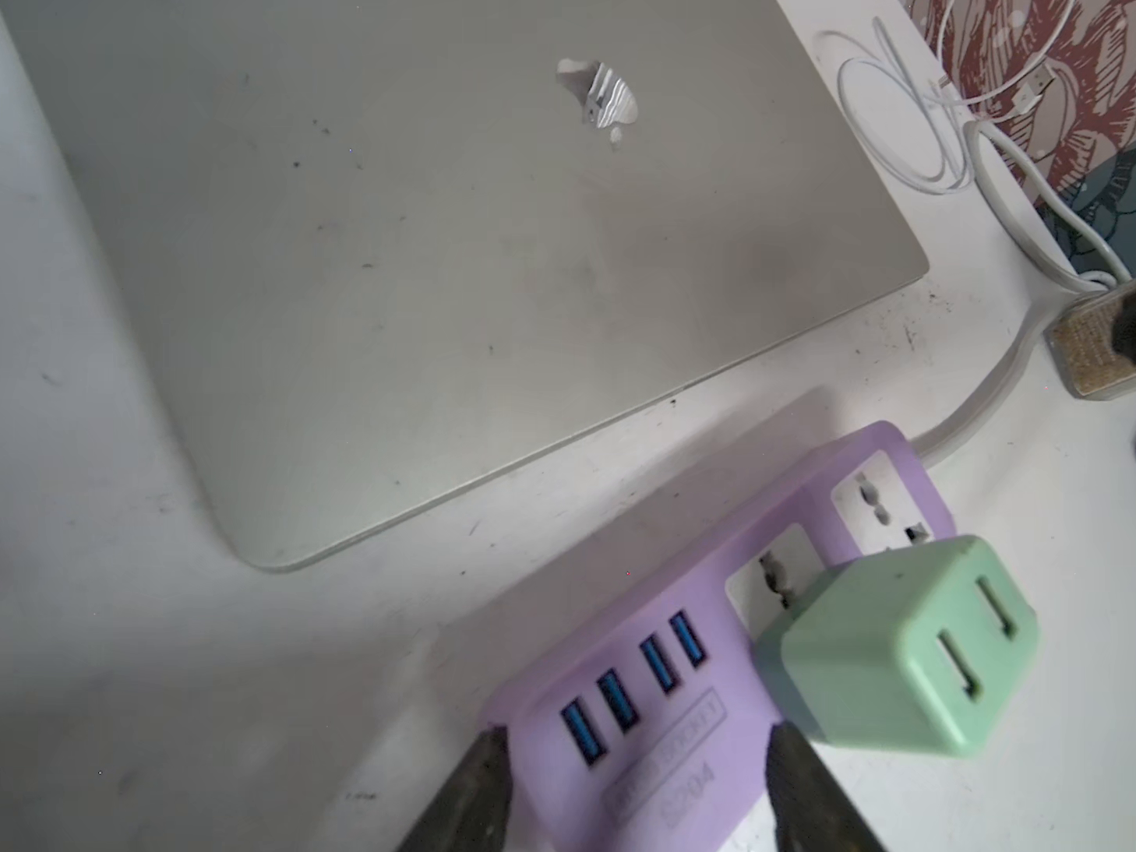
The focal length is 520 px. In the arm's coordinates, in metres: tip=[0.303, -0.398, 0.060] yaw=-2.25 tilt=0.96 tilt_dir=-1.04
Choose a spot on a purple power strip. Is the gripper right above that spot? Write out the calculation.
Purple power strip: pixel (666, 763)
Spot straight below the gripper: (600, 741)
Offset right in the image ≈ 0.016 m
Offset up in the image ≈ -0.004 m
Image right, in the arm's axes = (cos(yaw), sin(yaw)) = (cos(-2.25), sin(-2.25)) = (-0.628, -0.778)
Image up, in the arm's axes = (-sin(yaw), cos(yaw)) = (0.778, -0.628)
Move = offset right * image right + offset up * image up = 0.016 * (-0.628, -0.778) + (-0.004) * (0.778, -0.628) = (-0.013, -0.010) m
Target = tip + move = (0.303, -0.398) + (-0.013, -0.010) = (0.290, -0.408) m
Distance to move = sqrt((-0.013)^2 + (-0.010)^2) = 0.016 m
Lined up (within 0.02 m)? 0.016 < 0.02, so yes
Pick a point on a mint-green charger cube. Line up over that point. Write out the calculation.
Mint-green charger cube: pixel (900, 666)
Spot straight below the gripper: (600, 741)
Offset right in the image ≈ 0.041 m
Offset up in the image ≈ 0.013 m
Image right, in the arm's axes = (cos(yaw), sin(yaw)) = (cos(-2.25), sin(-2.25)) = (-0.628, -0.778)
Image up, in the arm's axes = (-sin(yaw), cos(yaw)) = (0.778, -0.628)
Move = offset right * image right + offset up * image up = 0.041 * (-0.628, -0.778) + 0.013 * (0.778, -0.628) = (-0.016, -0.040) m
Target = tip + move = (0.303, -0.398) + (-0.016, -0.040) = (0.287, -0.438) m
Distance to move = sqrt((-0.016)^2 + (-0.040)^2) = 0.043 m
Lined up to begin with (within 0.02 m)? 0.043 >= 0.02, so no
